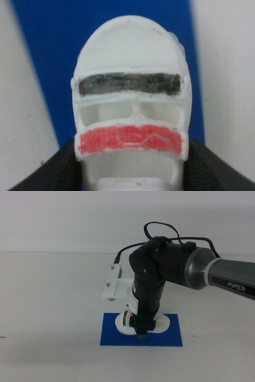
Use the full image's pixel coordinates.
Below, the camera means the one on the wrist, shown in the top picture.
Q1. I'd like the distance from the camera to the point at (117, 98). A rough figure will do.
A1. 0.10 m

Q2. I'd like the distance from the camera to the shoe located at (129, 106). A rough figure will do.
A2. 0.10 m

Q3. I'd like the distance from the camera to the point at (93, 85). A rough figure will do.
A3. 0.10 m

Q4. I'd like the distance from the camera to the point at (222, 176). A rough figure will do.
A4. 0.08 m

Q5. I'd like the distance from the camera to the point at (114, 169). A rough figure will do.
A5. 0.10 m

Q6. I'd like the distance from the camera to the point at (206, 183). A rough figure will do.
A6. 0.09 m

